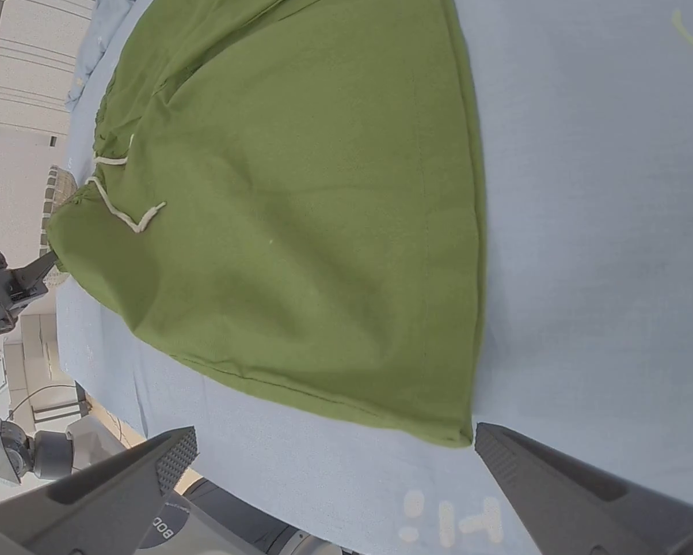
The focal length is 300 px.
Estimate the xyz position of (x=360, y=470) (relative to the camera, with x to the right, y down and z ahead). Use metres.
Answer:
(0.008, 0.095, 0.132)

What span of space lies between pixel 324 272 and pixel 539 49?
0.134 m

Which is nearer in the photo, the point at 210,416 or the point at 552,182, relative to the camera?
the point at 552,182

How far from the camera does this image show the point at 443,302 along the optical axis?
110 mm

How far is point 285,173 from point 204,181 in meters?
0.082

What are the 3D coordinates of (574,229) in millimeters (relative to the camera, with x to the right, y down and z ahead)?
(78, -17, 88)

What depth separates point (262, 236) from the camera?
161 mm

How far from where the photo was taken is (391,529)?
12.2 cm

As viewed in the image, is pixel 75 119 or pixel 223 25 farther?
pixel 75 119

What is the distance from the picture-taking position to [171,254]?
0.219 meters

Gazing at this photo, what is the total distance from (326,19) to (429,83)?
0.288ft

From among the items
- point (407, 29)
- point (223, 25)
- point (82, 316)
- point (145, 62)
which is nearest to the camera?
point (407, 29)

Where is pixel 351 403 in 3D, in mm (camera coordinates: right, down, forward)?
(3, 56, 128)

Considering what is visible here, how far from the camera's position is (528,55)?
93 mm

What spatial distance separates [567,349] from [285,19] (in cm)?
24.0

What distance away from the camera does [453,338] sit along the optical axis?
10.8 centimetres

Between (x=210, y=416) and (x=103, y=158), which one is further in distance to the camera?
(x=103, y=158)

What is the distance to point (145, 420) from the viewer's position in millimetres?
277

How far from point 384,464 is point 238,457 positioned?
4.68 inches

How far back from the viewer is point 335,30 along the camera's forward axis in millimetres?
140

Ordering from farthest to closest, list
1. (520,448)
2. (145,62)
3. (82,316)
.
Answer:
(82,316), (145,62), (520,448)

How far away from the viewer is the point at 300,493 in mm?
154

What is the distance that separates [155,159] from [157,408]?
24.9 centimetres
